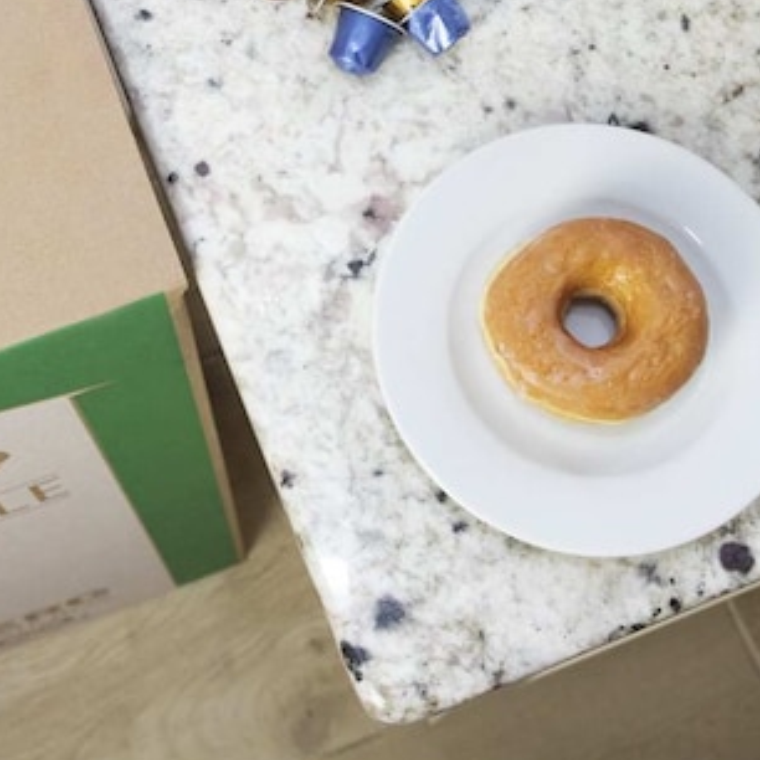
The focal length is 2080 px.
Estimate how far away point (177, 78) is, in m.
0.903
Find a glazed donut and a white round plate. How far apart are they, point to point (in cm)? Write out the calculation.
Glazed donut: at (624, 291), depth ≈ 82.5 cm
White round plate: at (560, 453), depth ≈ 84.3 cm
Difference across the image ≈ 7.1 cm
Depth difference = 84.3 − 82.5 = 1.8 cm
Distance = √(difference across the image² + depth difference²) = √(7.1² + 1.8²) = 7.3 cm
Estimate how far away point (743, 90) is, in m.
0.900
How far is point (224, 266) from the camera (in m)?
0.879
